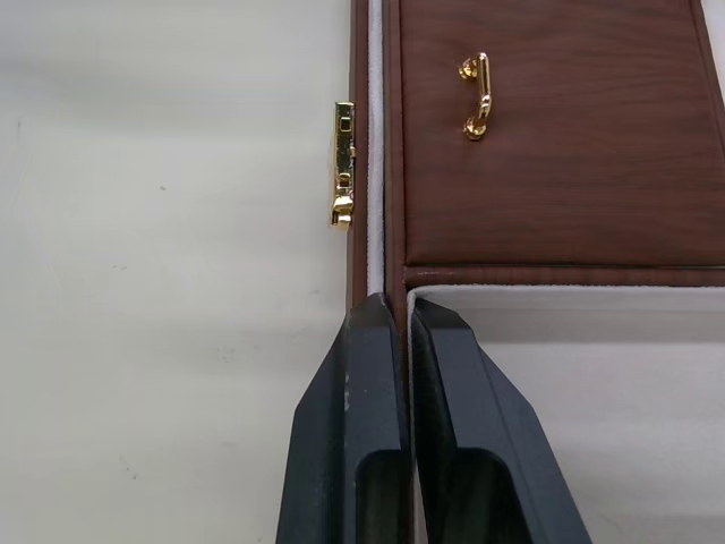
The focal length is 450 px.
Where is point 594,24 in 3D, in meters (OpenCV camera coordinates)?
(0.061, -0.065, 0.115)

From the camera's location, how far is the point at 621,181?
100 mm

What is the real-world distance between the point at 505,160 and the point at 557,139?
0.047ft

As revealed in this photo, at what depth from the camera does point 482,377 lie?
6.8cm

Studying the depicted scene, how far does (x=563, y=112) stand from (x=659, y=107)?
0.026 meters

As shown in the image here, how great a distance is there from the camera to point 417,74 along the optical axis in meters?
0.107

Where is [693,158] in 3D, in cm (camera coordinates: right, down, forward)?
(7.9, -2.7, 10.4)

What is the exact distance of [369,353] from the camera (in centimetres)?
7.0

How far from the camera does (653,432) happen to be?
106 mm

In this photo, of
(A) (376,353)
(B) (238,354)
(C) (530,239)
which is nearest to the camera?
(A) (376,353)

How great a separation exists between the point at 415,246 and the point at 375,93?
4.1 cm

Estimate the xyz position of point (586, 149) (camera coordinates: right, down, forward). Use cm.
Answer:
(5.2, -2.8, 10.2)

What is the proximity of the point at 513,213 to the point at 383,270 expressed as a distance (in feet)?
0.101

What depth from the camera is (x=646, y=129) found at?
4.16 inches

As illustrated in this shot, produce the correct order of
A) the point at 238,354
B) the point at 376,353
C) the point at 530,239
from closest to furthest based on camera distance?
the point at 376,353 → the point at 530,239 → the point at 238,354

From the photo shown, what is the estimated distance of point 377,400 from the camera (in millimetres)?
63

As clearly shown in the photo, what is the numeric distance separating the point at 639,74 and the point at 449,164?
0.195 ft

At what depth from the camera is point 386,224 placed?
9.6cm

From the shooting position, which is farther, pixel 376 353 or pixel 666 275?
pixel 666 275

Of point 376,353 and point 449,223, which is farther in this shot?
point 449,223

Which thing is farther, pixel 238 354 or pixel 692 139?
pixel 238 354

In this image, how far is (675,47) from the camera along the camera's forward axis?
116 mm
